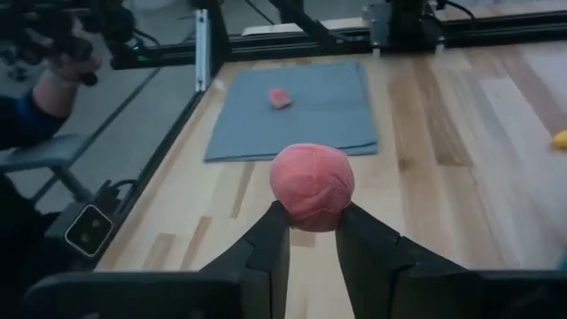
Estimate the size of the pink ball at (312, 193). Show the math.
Physical size ≈ 3.0 cm
Endpoints: (312, 144), (312, 230)
Size in pixels = 230 − 144 = 86 px
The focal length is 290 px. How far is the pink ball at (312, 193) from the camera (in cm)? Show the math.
Depth = focal length × physical size ÷ size in pixels = 290 × 3.0 ÷ 86 = 10.1 cm
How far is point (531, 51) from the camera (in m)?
0.464
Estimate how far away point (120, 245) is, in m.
0.319
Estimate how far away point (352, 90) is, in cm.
45.4
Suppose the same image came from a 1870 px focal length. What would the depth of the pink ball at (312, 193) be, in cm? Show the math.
Depth = focal length × physical size ÷ size in pixels = 1870 × 3.0 ÷ 86 = 65.2 cm
